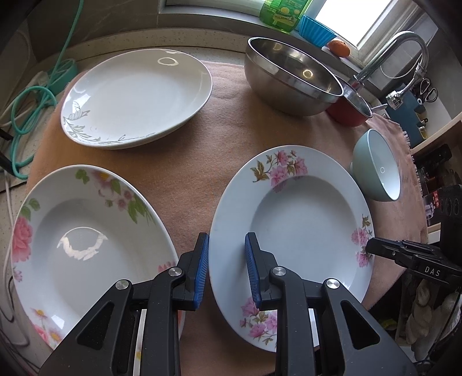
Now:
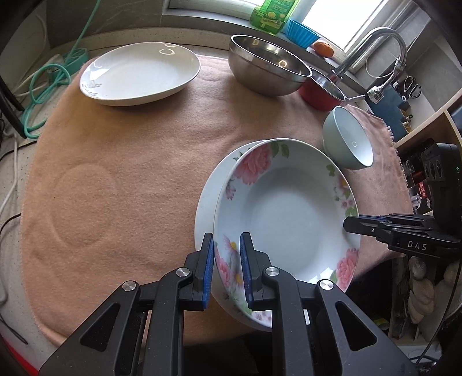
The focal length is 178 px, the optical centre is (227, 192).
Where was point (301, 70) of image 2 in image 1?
[330, 83]
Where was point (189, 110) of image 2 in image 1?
[203, 147]
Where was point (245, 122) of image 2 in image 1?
hidden
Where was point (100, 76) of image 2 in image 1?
[86, 101]
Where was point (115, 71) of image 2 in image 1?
[105, 91]
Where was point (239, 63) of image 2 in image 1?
[259, 76]
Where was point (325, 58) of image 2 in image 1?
[341, 58]
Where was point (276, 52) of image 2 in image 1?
[301, 60]
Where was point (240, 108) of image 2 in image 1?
[264, 138]
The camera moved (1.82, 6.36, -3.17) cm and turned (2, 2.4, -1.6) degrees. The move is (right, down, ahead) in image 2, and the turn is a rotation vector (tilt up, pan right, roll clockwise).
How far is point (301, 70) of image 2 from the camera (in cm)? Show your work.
In image 1: (330, 83)
Lens distortion: too large to triangulate
Estimated depth ≈ 24.3 cm
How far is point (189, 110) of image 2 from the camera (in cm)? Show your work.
In image 1: (203, 147)
Lens distortion: too large to triangulate
Estimated depth ≈ 20.4 cm
